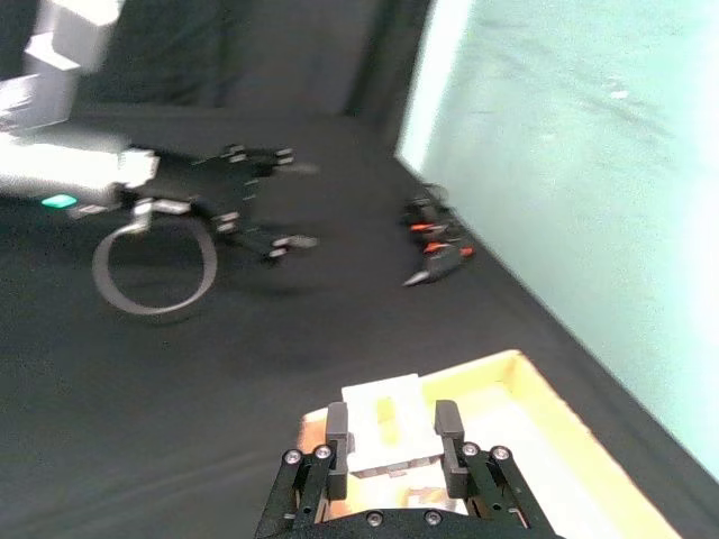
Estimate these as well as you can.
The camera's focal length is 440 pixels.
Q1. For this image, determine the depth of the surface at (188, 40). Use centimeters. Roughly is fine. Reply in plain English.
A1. I'd estimate 72 centimeters.

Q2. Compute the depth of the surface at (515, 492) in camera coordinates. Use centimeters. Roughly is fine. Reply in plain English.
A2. The camera is 12 centimeters from the surface at (515, 492).

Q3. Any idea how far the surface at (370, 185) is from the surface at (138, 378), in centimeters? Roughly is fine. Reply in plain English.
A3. It's about 41 centimeters.

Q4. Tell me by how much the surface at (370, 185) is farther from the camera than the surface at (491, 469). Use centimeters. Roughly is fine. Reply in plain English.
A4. About 51 centimeters.

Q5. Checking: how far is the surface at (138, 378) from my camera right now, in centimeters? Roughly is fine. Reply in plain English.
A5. It's roughly 33 centimeters from the lens.

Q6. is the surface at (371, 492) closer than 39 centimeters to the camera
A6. Yep.

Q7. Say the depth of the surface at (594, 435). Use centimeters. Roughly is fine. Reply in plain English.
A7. Close to 39 centimeters.

